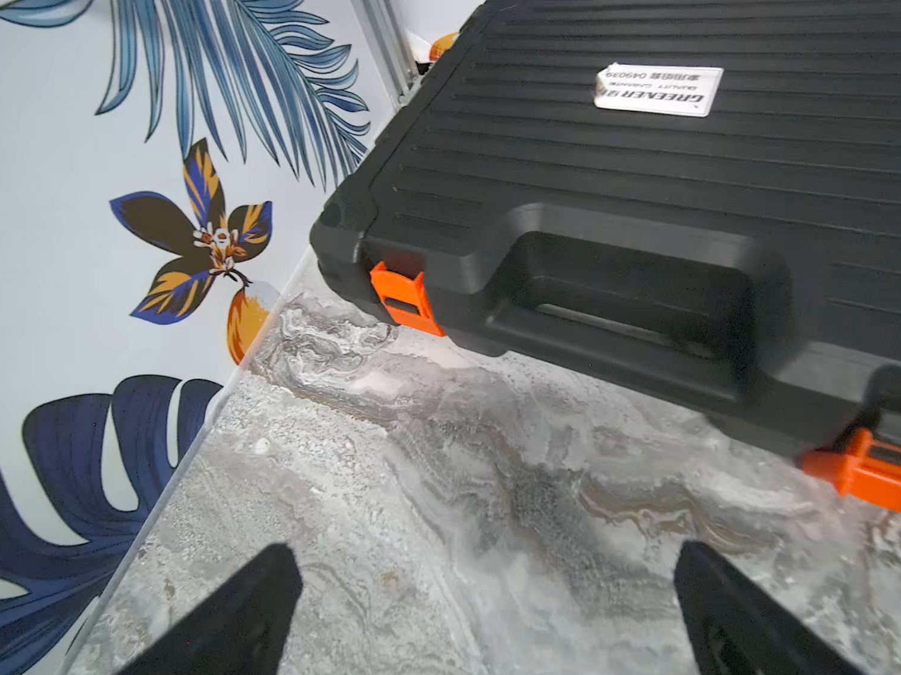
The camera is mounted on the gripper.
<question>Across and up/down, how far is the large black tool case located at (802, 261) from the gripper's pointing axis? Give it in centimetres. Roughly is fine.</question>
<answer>12 centimetres to the right, 4 centimetres up.</answer>
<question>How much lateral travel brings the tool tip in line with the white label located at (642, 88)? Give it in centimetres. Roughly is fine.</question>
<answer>9 centimetres to the right.</answer>
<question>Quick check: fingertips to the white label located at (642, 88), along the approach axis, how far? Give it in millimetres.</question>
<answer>Around 200 millimetres.</answer>
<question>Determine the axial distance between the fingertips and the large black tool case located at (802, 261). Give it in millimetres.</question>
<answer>Around 87 millimetres.</answer>
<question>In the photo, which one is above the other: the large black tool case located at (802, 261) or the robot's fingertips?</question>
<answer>The large black tool case located at (802, 261).</answer>
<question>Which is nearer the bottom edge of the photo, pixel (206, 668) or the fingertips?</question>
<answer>Pixel (206, 668).</answer>
